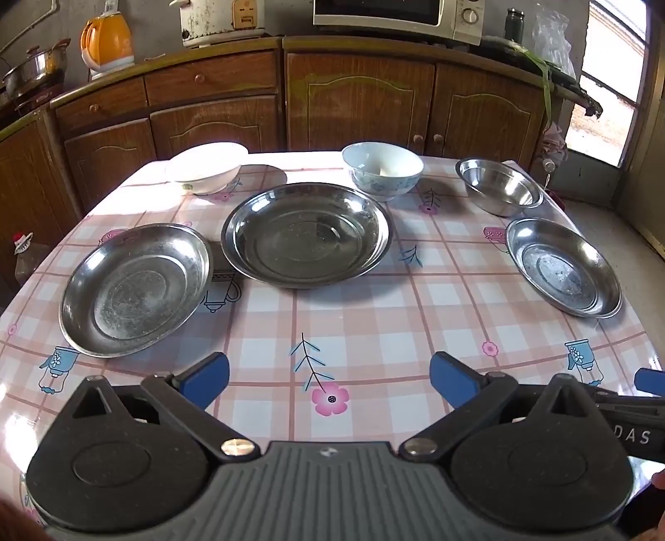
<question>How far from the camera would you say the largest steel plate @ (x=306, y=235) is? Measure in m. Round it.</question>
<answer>Roughly 0.40 meters</answer>
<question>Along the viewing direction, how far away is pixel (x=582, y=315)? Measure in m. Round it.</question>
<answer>Roughly 0.30 meters</answer>
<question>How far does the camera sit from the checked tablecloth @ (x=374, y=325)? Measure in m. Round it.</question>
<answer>Roughly 0.31 meters</answer>
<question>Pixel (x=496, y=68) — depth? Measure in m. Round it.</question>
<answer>Roughly 0.58 meters</answer>
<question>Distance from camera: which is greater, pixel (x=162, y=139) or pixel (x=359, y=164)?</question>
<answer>Pixel (x=162, y=139)</answer>
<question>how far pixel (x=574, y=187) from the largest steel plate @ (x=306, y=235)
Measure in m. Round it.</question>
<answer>Roughly 2.02 meters</answer>
